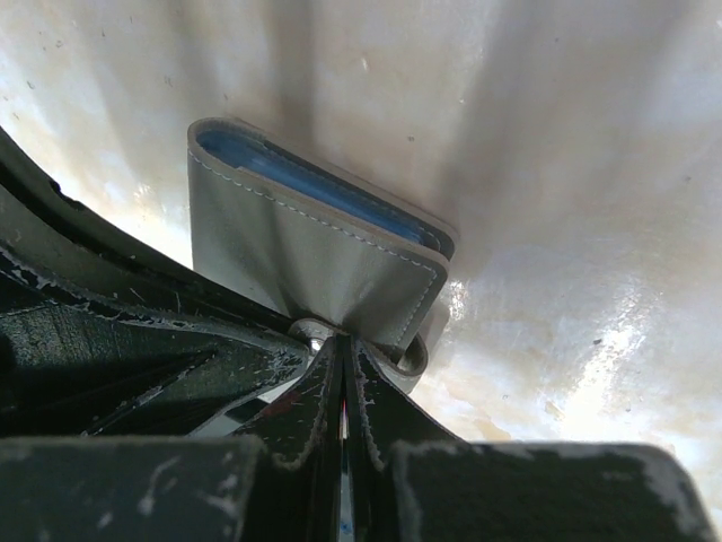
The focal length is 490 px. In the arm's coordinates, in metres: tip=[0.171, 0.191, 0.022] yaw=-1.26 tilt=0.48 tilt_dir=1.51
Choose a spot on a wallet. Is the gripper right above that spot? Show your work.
Wallet: pixel (310, 242)
Going straight down, the gripper lands at: (366, 311)
Gap right in the image ≈ -0.008 m
Gap up in the image ≈ 0.036 m
Image right, in the arm's axes = (cos(yaw), sin(yaw)) = (cos(-1.26), sin(-1.26)) = (0.306, -0.952)
Image up, in the arm's axes = (-sin(yaw), cos(yaw)) = (0.952, 0.306)
Move = gap right × image right + gap up × image up = -0.008 × (0.306, -0.952) + 0.036 × (0.952, 0.306) = (0.032, 0.019) m
New position = tip + move = (0.171, 0.191) + (0.032, 0.019) = (0.203, 0.210) m
Distance to move = √(0.032² + 0.019²) = 0.037 m
Lined up (within 0.02 m)? 0.037 ≥ 0.02, so no
